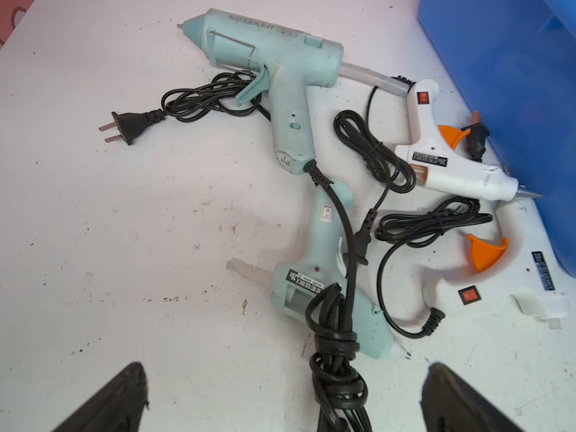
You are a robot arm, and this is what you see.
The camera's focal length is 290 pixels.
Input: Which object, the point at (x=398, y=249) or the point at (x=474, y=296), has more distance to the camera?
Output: the point at (x=398, y=249)
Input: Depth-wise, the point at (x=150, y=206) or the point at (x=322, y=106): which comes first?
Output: the point at (x=150, y=206)
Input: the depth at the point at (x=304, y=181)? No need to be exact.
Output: 273 mm
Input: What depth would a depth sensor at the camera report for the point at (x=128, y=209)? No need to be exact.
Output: 257 mm
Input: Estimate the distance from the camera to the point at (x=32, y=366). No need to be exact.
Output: 212 mm
